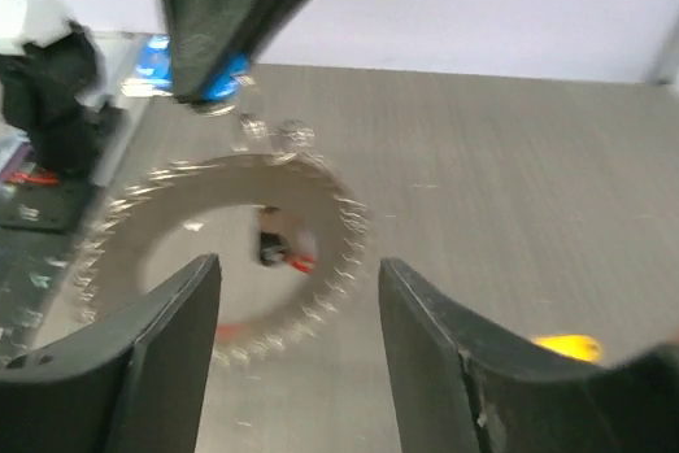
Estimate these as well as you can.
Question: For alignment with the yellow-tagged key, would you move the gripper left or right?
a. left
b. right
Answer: b.

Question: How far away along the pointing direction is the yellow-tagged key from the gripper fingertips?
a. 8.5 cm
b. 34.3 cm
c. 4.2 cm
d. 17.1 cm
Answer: a.

